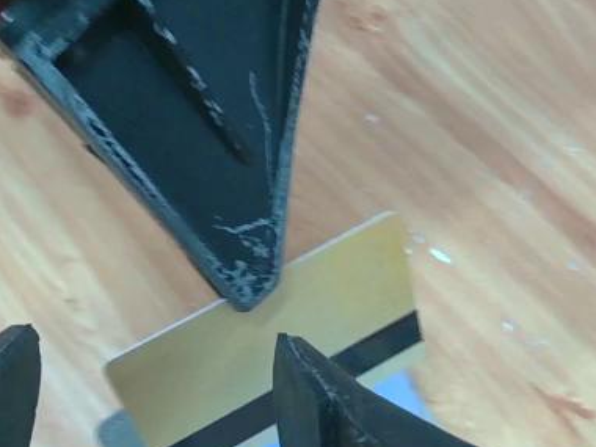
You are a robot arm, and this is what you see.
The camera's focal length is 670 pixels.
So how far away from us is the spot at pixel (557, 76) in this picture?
13.4 inches.
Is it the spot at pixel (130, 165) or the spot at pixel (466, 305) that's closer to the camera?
The spot at pixel (130, 165).
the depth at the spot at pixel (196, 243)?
5.9 inches.
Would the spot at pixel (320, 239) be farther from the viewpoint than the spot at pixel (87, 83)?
Yes.
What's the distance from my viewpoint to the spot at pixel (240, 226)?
6.1 inches.
